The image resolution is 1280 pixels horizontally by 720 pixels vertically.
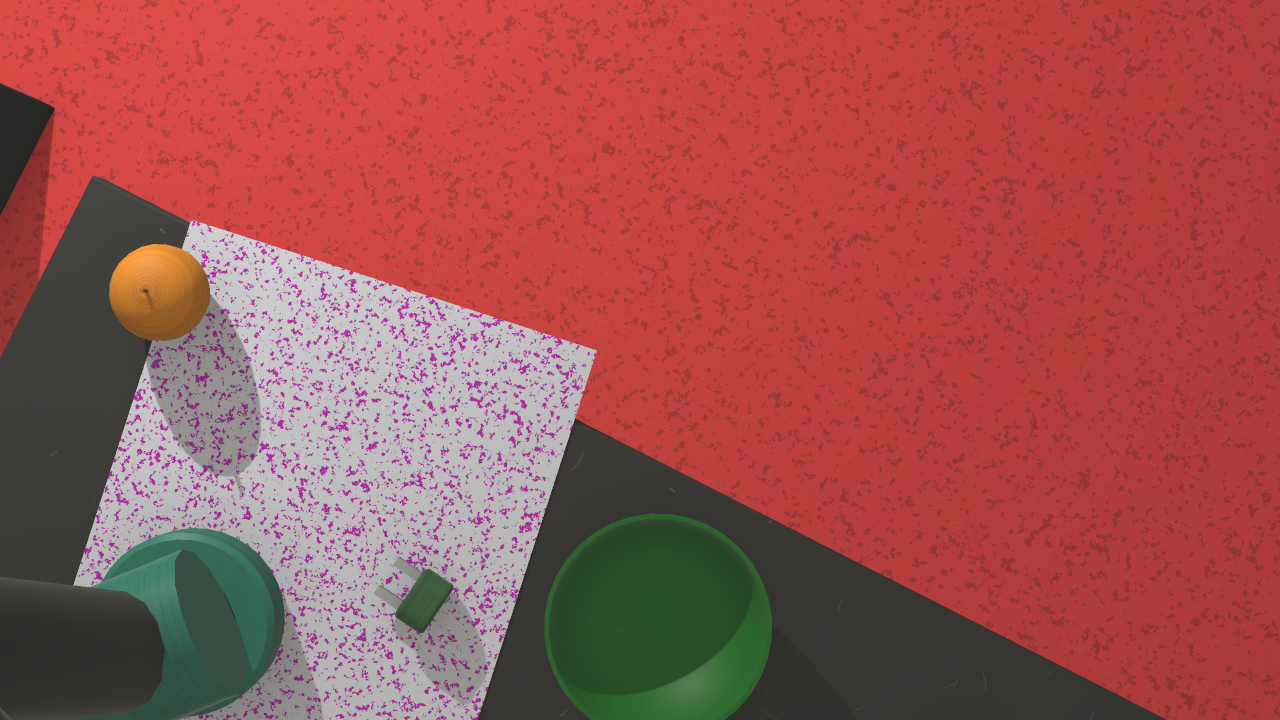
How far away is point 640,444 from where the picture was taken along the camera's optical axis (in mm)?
1728

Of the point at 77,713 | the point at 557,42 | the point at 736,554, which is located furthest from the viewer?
the point at 557,42

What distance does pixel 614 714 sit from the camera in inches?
39.67

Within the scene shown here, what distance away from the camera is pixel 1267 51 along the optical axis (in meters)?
1.727

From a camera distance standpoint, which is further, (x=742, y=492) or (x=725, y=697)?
(x=742, y=492)

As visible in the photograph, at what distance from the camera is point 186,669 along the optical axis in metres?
0.871

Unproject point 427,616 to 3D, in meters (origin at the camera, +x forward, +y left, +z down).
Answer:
(1.017, 0.135, 0.163)

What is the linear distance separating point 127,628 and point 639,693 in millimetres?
341

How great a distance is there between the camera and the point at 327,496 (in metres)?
1.042

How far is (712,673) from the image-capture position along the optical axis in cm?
102.8

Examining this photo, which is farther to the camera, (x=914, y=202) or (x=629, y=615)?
(x=914, y=202)

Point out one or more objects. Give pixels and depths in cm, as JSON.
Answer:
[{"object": "charger", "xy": [418, 597], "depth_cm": 101.7}]

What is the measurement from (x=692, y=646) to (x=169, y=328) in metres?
0.388

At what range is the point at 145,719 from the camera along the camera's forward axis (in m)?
0.886

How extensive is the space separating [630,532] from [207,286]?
30.9 centimetres

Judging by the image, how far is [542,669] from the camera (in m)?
1.043

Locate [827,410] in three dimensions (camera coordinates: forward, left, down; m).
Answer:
(1.728, -0.202, 0.054)

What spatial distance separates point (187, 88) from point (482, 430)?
0.856 m
